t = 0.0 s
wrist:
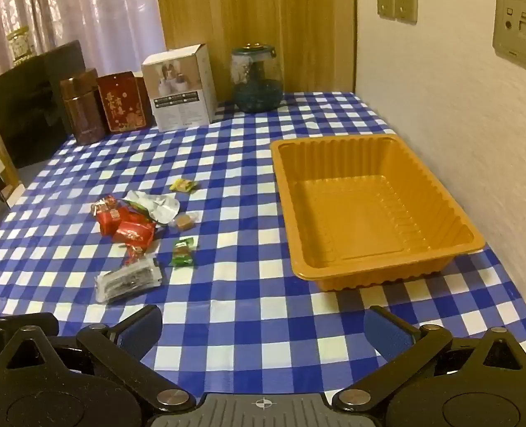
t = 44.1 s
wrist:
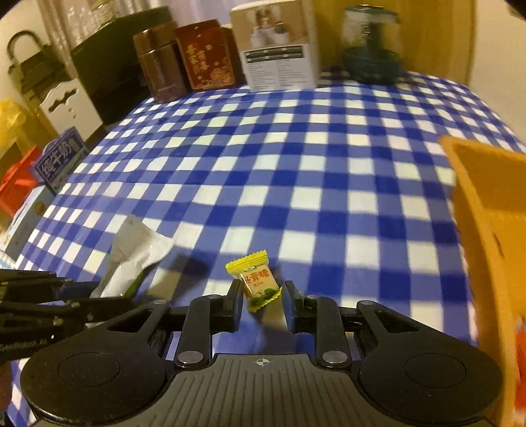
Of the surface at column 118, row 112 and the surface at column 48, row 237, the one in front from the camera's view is the surface at column 48, row 237.
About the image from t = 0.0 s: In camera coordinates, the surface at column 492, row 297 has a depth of 11 inches.
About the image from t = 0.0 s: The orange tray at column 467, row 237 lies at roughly 11 inches from the camera.
